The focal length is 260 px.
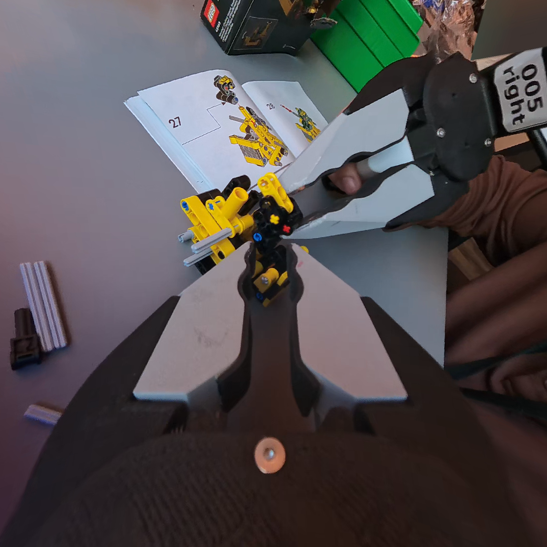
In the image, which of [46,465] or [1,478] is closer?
[46,465]

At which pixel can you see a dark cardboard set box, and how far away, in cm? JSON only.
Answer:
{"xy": [264, 5], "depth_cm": 24.2}

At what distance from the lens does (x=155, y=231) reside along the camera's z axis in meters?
0.155

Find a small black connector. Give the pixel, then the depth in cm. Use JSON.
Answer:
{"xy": [25, 343], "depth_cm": 10.3}

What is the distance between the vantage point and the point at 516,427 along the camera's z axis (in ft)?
0.736

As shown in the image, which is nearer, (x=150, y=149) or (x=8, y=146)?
(x=8, y=146)

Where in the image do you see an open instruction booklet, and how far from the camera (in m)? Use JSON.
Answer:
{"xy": [210, 125], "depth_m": 0.194}

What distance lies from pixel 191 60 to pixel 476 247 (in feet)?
3.921

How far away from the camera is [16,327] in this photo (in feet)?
0.340

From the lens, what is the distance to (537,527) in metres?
0.195

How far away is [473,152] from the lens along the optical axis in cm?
16.9

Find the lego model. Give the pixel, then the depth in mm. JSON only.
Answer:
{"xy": [230, 224], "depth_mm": 134}

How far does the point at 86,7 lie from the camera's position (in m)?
0.186

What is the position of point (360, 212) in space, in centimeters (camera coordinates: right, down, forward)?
(5.0, -3.5, 15.2)

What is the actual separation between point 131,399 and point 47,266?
0.312 ft

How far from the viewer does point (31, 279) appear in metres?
0.112

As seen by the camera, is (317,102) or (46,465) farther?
(317,102)

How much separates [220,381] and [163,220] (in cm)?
12.3

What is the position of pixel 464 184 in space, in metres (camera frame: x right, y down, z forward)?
(0.126, -0.060, 0.175)

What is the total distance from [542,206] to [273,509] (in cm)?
43.0

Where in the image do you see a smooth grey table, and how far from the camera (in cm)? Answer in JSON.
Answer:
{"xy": [59, 108], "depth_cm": 14.9}

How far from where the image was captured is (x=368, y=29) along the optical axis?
377 mm
